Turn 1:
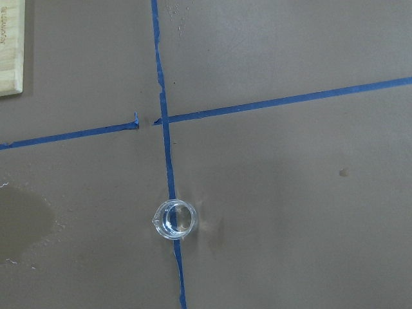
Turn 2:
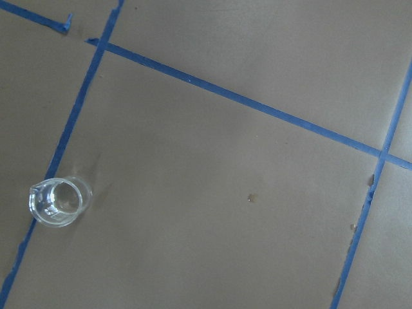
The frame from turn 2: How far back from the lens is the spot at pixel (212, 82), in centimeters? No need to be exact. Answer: 38cm
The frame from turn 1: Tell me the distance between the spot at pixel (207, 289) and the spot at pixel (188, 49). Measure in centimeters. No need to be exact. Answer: 36cm
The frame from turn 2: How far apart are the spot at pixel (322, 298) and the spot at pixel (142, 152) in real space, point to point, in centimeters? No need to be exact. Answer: 31cm
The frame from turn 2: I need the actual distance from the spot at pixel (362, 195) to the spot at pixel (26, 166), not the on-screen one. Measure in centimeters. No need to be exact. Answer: 43cm
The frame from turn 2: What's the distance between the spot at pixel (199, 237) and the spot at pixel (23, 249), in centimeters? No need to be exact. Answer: 21cm
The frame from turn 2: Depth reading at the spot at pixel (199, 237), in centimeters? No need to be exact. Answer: 38cm
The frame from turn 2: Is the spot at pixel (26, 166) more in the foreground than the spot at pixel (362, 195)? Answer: yep
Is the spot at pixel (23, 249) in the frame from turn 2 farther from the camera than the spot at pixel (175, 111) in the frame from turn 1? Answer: nope
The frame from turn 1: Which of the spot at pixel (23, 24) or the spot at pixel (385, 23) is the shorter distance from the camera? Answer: the spot at pixel (385, 23)
